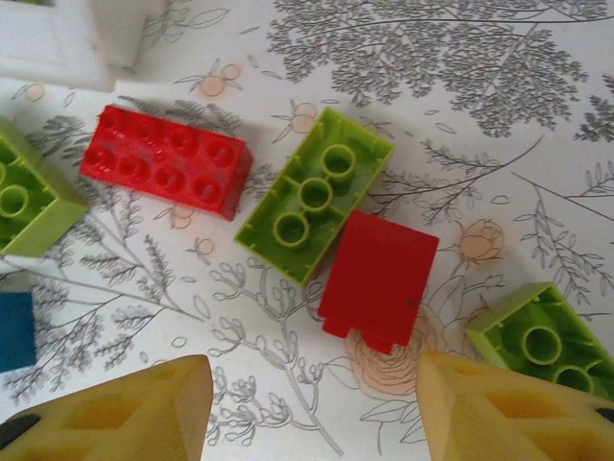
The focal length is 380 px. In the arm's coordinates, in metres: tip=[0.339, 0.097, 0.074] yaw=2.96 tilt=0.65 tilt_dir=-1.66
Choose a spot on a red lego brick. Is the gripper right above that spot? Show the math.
Red lego brick: at (171, 160)
Spot straight below the gripper: (324, 348)
Error right in the image ≈ -0.060 m
Error up in the image ≈ 0.075 m
Image right, in the arm's axes = (cos(yaw), sin(yaw)) = (cos(2.96), sin(2.96)) = (-0.984, 0.181)
Image up, in the arm's axes = (-sin(yaw), cos(yaw)) = (-0.181, -0.984)
Move = error right · image right + error up · image up = -0.060 · (-0.984, 0.181) + 0.075 · (-0.181, -0.984) = (0.045, -0.085) m
Goal = tip + move = (0.339, 0.097) + (0.045, -0.085) = (0.384, 0.012) m
Distance to move = √(0.045² + (-0.085)²) = 0.096 m
Lined up (within 0.02 m)? 0.096 ≥ 0.02, so no
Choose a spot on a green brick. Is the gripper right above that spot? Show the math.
Green brick: at (301, 213)
Spot straight below the gripper: (324, 348)
Error right in the image ≈ -0.006 m
Error up in the image ≈ 0.052 m
Image right, in the arm's axes = (cos(yaw), sin(yaw)) = (cos(2.96), sin(2.96)) = (-0.984, 0.181)
Image up, in the arm's axes = (-sin(yaw), cos(yaw)) = (-0.181, -0.984)
Move = error right · image right + error up · image up = -0.006 · (-0.984, 0.181) + 0.052 · (-0.181, -0.984) = (-0.004, -0.052) m
Goal = tip + move = (0.339, 0.097) + (-0.004, -0.052) = (0.335, 0.045) m
Distance to move = √((-0.004)² + (-0.052)²) = 0.052 m
Lined up (within 0.02 m)? 0.052 ≥ 0.02, so no
